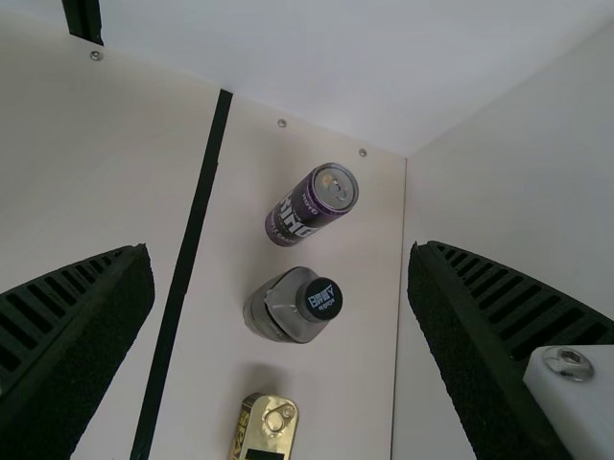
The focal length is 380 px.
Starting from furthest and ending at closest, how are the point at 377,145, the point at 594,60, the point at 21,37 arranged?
the point at 377,145 > the point at 21,37 > the point at 594,60

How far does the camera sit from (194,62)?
19.59 inches

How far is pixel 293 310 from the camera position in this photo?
1.146 feet

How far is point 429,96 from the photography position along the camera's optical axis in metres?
0.507

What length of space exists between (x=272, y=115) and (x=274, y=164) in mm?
80

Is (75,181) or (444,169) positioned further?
(444,169)

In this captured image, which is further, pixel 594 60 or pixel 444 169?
pixel 444 169

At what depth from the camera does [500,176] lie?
44.7cm

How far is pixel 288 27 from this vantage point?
433mm

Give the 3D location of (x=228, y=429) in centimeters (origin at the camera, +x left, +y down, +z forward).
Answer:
(8.9, 22.7, 42.4)

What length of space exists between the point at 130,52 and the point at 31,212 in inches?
9.50

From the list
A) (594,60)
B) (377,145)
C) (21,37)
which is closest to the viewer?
(594,60)

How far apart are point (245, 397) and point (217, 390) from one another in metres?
0.034

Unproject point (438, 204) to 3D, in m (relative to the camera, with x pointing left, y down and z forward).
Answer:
(-0.188, -0.036, 0.538)

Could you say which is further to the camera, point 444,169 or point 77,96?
point 444,169

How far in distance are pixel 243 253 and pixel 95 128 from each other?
0.235 meters

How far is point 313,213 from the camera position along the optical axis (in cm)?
39.5

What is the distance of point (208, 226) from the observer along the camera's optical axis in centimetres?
47.7

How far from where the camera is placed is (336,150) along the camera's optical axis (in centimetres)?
59.0

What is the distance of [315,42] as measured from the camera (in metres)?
0.449

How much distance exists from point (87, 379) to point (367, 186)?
55.2 cm

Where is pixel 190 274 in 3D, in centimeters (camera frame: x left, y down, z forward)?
(14.1, 5.4, 45.3)

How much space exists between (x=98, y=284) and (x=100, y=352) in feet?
0.050
